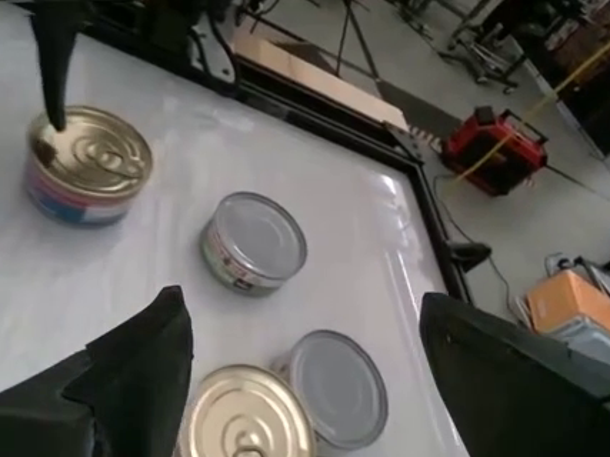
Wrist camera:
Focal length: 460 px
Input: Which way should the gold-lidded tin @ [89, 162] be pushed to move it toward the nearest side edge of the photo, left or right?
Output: Left.
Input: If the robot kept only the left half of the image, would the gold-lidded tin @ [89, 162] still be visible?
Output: Yes.
